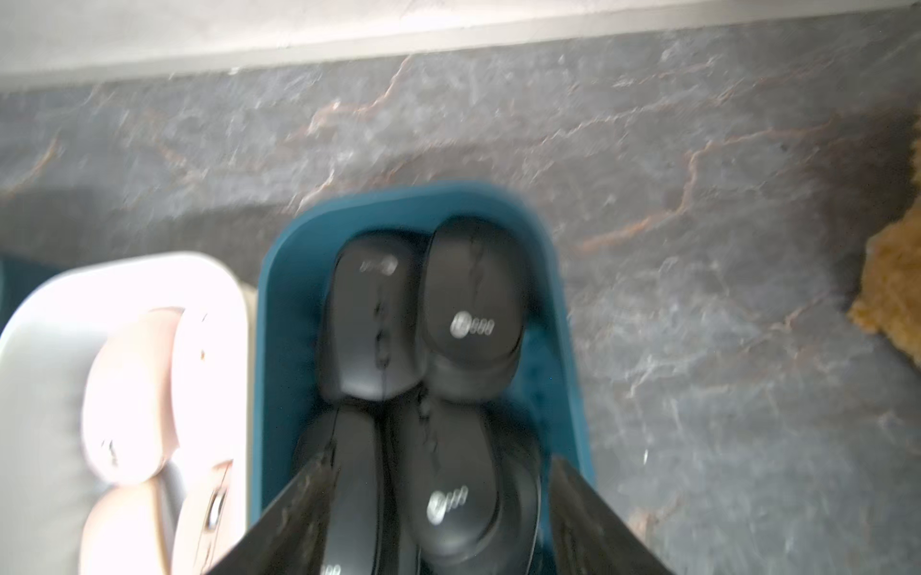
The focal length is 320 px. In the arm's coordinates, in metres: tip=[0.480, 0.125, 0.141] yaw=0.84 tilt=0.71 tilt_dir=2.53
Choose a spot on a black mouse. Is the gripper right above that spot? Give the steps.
Black mouse: at (475, 272)
Spot straight below the gripper: (459, 429)
Gap right in the image: about 0.009 m
Gap up in the image: about 0.075 m
Image right, in the arm's axes = (cos(yaw), sin(yaw)) = (cos(0.84), sin(0.84)) = (0.667, 0.745)
Image up, in the arm's axes = (-sin(yaw), cos(yaw)) = (-0.745, 0.667)
Move = gap right * image right + gap up * image up = 0.009 * (0.667, 0.745) + 0.075 * (-0.745, 0.667) = (-0.050, 0.057) m
Target = tip + move = (0.480, 0.125) + (-0.050, 0.057) = (0.430, 0.182) m
Distance to move = sqrt((-0.050)^2 + 0.057^2) = 0.076 m
Lined up (within 0.02 m)? 0.076 >= 0.02, so no
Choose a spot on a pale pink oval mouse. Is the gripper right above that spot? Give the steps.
Pale pink oval mouse: at (129, 430)
Spot straight below the gripper: (459, 429)
Gap right in the image: about -0.208 m
Gap up in the image: about -0.009 m
Image right, in the arm's axes = (cos(yaw), sin(yaw)) = (cos(0.84), sin(0.84)) = (0.667, 0.745)
Image up, in the arm's axes = (-sin(yaw), cos(yaw)) = (-0.745, 0.667)
Move = gap right * image right + gap up * image up = -0.208 * (0.667, 0.745) + (-0.009) * (-0.745, 0.667) = (-0.132, -0.161) m
Target = tip + move = (0.480, 0.125) + (-0.132, -0.161) = (0.348, -0.036) m
Distance to move = sqrt((-0.132)^2 + (-0.161)^2) = 0.208 m
Lined up (within 0.02 m)? 0.208 >= 0.02, so no
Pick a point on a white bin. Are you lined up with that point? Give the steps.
White bin: at (62, 324)
Spot straight below the gripper: (459, 429)
Gap right in the image: about -0.256 m
Gap up in the image: about 0.052 m
Image right, in the arm's axes = (cos(yaw), sin(yaw)) = (cos(0.84), sin(0.84)) = (0.667, 0.745)
Image up, in the arm's axes = (-sin(yaw), cos(yaw)) = (-0.745, 0.667)
Move = gap right * image right + gap up * image up = -0.256 * (0.667, 0.745) + 0.052 * (-0.745, 0.667) = (-0.209, -0.156) m
Target = tip + move = (0.480, 0.125) + (-0.209, -0.156) = (0.271, -0.031) m
Distance to move = sqrt((-0.209)^2 + (-0.156)^2) = 0.261 m
Lined up (within 0.02 m)? 0.261 >= 0.02, so no
